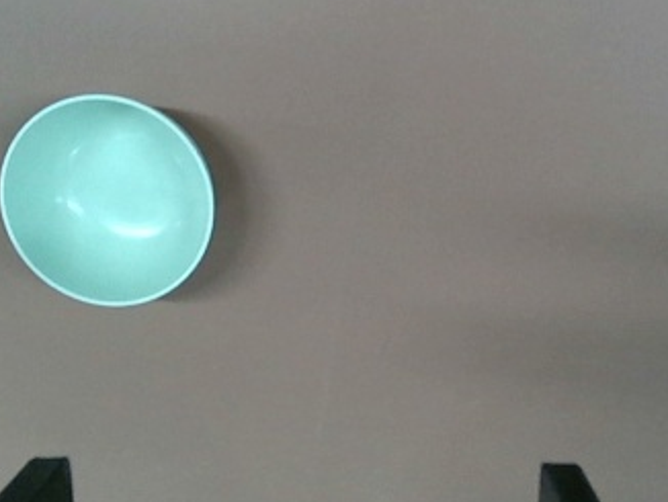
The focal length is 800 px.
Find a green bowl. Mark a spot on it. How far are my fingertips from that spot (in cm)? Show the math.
Where the fingertips would meet: pixel (313, 480), depth ~ 16.4 cm
Green bowl: pixel (107, 193), depth ~ 53.8 cm
Ahead = object depth - fingertip depth = 53.8 - 16.4 = 37.4 cm
Right of the fingertips ~ -16.4 cm
Down from the fingertips ~ -5.8 cm
Total distance = sqrt(ahead**2 + right**2 + down**2) = sqrt(37.4**2 + (-16.4)**2 + (-5.8)**2) = 41.2 cm
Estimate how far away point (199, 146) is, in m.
0.534
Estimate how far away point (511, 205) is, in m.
0.530
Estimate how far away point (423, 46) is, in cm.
51.0
